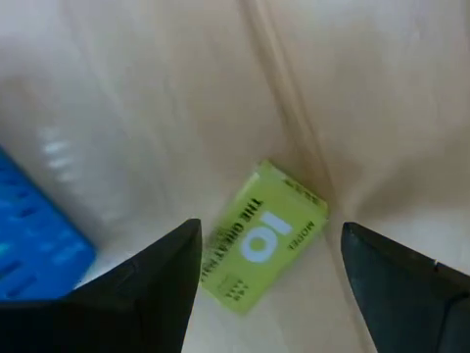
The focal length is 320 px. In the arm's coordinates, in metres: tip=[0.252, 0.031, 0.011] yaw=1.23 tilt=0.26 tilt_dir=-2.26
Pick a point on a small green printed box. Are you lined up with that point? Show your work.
Small green printed box: at (272, 221)
Going straight down, the gripper lands at: (275, 229)
Gap right in the picture ~ -0.001 m
Gap up in the picture ~ 0.003 m
Picture right, in the arm's axes = (cos(yaw), sin(yaw)) = (cos(1.23), sin(1.23)) = (0.334, 0.942)
Picture up, in the arm's axes = (-sin(yaw), cos(yaw)) = (-0.942, 0.334)
Move = gap right * picture right + gap up * picture up = -0.001 * (0.334, 0.942) + 0.003 * (-0.942, 0.334) = (-0.003, 0.000) m
New position = tip + move = (0.252, 0.031) + (-0.003, 0.000) = (0.249, 0.031) m
Distance to move = sqrt((-0.003)**2 + 0.000**2) = 0.003 m
Lined up (within 0.02 m)? 0.003 < 0.02, so yes
